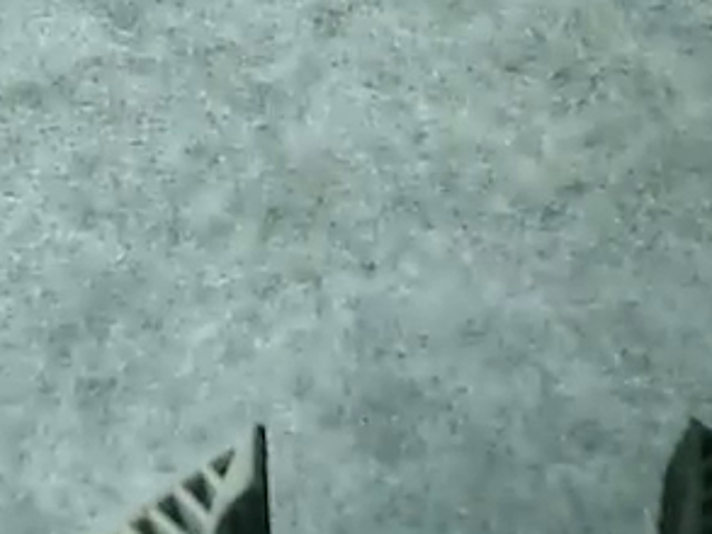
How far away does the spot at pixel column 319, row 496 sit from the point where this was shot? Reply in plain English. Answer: The spot at pixel column 319, row 496 lies at roughly 14.3 cm from the camera.
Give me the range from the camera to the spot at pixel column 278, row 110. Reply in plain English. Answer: The depth at the spot at pixel column 278, row 110 is 14.9 cm.
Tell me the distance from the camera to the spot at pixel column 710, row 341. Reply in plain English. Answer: Judging by eye, the spot at pixel column 710, row 341 is 14.8 cm from the camera.
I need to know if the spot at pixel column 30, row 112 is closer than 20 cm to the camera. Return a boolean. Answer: true
